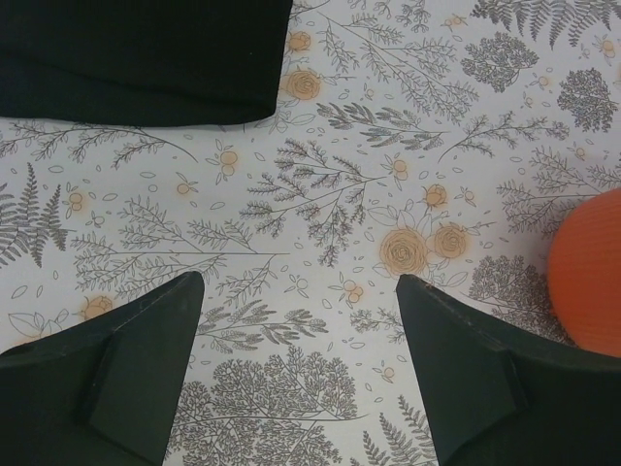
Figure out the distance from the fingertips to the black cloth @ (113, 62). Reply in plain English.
From the end effector fingertips to the black cloth @ (113, 62) it is 0.244 meters.

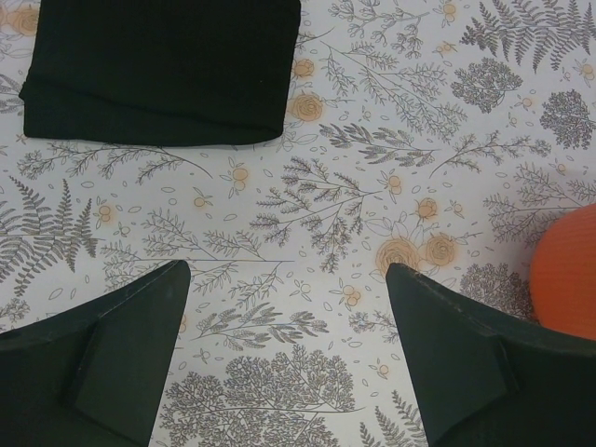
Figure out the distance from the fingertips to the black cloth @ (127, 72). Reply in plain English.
From the end effector fingertips to the black cloth @ (127, 72) it is 0.256 meters.

